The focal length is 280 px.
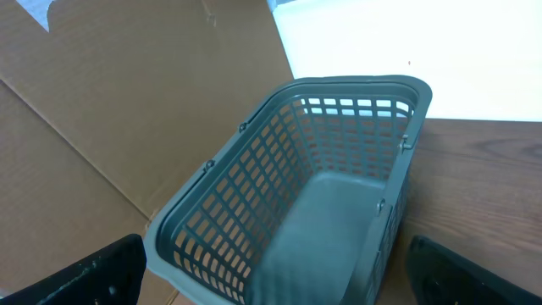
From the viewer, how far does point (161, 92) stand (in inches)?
20.64

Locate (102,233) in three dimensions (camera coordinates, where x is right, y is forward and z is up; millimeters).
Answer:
(-293, 470, -139)

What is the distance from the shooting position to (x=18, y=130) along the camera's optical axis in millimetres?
368

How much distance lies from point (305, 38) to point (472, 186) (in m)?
0.554

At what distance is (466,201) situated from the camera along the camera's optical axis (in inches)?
21.51

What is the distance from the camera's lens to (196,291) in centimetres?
29.9

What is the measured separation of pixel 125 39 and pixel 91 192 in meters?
0.263

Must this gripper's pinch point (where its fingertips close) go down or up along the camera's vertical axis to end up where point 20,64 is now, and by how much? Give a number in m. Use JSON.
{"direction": "up", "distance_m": 0.151}

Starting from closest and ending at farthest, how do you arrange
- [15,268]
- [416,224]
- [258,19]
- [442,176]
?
1. [15,268]
2. [416,224]
3. [442,176]
4. [258,19]

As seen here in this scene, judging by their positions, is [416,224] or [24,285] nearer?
[24,285]

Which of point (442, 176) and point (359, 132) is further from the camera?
point (442, 176)

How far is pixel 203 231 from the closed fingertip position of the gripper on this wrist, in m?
0.379

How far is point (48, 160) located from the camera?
0.399 m

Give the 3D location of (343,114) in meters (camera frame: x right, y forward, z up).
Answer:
(0.142, 0.553, 0.076)

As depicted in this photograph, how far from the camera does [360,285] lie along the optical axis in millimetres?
245

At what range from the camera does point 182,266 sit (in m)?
0.401

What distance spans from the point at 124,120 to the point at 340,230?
46.9cm

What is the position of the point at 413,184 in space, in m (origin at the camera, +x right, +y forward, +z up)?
(0.318, 0.617, -0.071)

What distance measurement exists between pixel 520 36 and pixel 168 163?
75.3 centimetres

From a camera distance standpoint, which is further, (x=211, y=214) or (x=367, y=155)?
(x=367, y=155)

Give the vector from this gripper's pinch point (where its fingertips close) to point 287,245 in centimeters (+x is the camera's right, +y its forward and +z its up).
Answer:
(3.3, 49.9, -16.6)

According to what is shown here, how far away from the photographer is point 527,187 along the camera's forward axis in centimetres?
52.5

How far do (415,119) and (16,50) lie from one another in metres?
0.535

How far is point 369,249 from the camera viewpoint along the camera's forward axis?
0.262 meters

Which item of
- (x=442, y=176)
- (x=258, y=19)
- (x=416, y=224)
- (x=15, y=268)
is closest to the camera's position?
(x=15, y=268)

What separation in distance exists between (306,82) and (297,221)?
30.9cm

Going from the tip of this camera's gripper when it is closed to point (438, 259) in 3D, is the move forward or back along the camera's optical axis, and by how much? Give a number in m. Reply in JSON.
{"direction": "back", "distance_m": 0.020}
